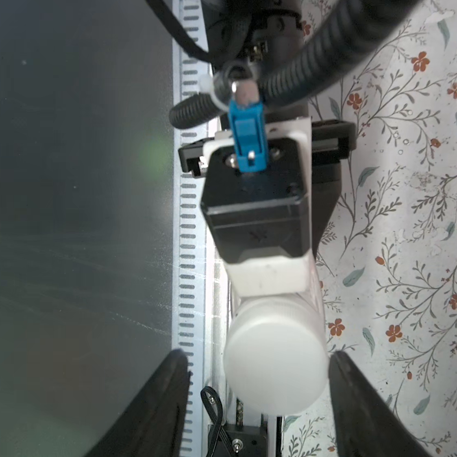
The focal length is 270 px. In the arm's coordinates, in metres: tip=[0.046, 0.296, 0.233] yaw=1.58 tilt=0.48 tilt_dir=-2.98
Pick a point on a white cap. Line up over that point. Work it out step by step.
White cap: at (275, 361)
Where the gripper would land: (260, 365)
Gap right in the image: about 0.006 m
Gap up in the image: about 0.002 m
Image right, in the arm's axes = (cos(yaw), sin(yaw)) = (cos(1.58), sin(1.58)) = (-0.009, 1.000)
Image up, in the arm's axes = (-sin(yaw), cos(yaw)) = (-1.000, -0.009)
Move = gap right * image right + gap up * image up = 0.006 * (-0.009, 1.000) + 0.002 * (-1.000, -0.009) = (-0.002, 0.006) m
Target = tip + move = (0.046, 0.296) + (-0.002, 0.006) = (0.044, 0.302) m
Distance to move = sqrt((-0.002)^2 + 0.006^2) = 0.006 m
Lined up already (within 0.02 m)? 0.006 < 0.02, so yes
